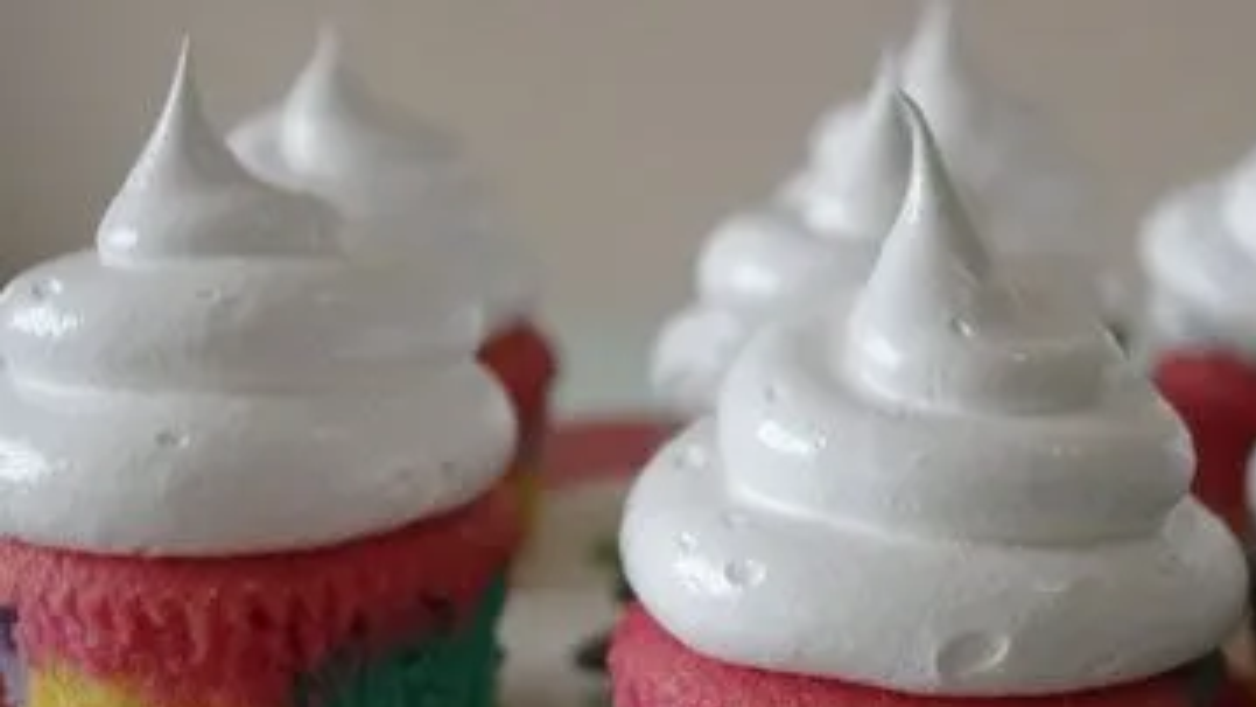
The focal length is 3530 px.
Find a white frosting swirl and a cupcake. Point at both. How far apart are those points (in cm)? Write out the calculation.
White frosting swirl: pixel (935, 491), depth ≈ 38.0 cm
Cupcake: pixel (918, 631), depth ≈ 37.6 cm
Gap across the image ≈ 1.5 cm
Depth gap = 38.0 - 37.6 = 0.4 cm
Straight-line distance = √(gap across the image² + depth gap²) = √(1.5² + 0.4²) = 1.6 cm
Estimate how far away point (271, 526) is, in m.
0.41
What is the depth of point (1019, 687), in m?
0.38
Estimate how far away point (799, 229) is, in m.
0.54
